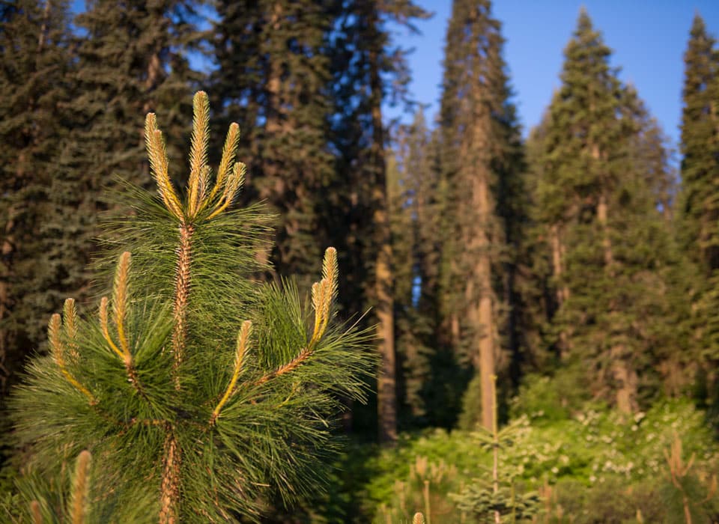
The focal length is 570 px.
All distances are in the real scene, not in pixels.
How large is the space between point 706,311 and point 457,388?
9888mm

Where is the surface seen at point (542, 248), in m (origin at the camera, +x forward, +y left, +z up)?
(32.22, -10.29, 0.78)

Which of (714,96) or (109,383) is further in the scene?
(714,96)

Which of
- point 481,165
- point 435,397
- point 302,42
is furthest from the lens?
point 435,397

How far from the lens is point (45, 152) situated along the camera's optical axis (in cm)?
1378

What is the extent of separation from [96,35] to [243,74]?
12.1ft

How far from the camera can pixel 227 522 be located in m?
2.54

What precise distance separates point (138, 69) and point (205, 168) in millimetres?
12382

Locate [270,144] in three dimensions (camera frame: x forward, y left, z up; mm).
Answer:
(14281, 2210, 2919)

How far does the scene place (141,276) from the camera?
9.28ft

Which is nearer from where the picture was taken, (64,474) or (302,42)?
(64,474)

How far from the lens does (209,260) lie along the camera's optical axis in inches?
109

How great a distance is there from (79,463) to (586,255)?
72.0 ft

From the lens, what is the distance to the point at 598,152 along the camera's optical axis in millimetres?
23234

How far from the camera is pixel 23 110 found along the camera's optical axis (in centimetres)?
1393

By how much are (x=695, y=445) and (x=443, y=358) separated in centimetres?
1376

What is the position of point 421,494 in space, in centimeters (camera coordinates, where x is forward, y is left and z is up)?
(614, -66, -249)

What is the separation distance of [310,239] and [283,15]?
247 inches

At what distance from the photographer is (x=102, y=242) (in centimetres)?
293

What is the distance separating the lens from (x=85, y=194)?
1198cm

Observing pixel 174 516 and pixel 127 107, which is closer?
pixel 174 516

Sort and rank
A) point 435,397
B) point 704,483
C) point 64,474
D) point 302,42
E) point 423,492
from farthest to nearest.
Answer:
point 435,397 → point 302,42 → point 704,483 → point 423,492 → point 64,474

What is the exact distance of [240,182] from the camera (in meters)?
2.79
